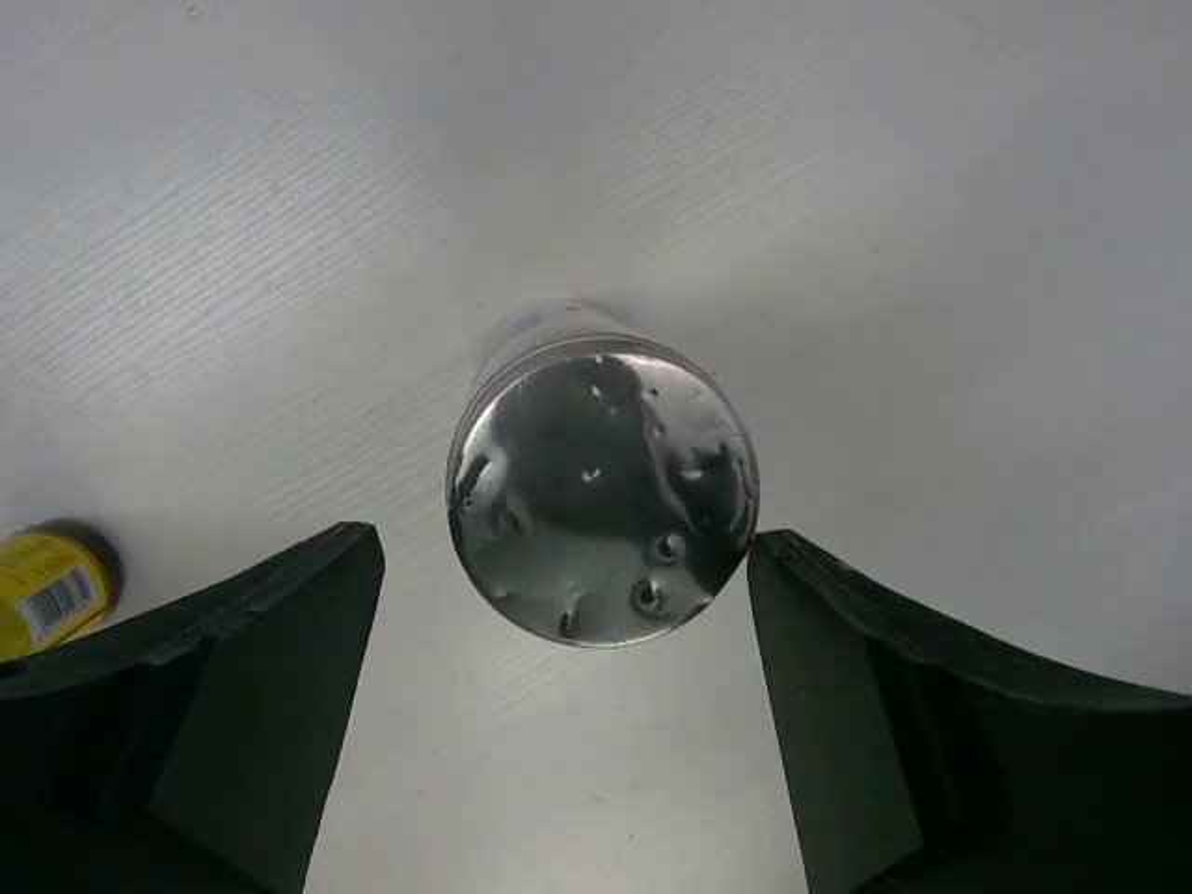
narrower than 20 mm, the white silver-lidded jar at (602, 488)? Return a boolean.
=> false
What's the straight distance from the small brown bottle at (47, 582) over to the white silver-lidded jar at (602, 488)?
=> 211 mm
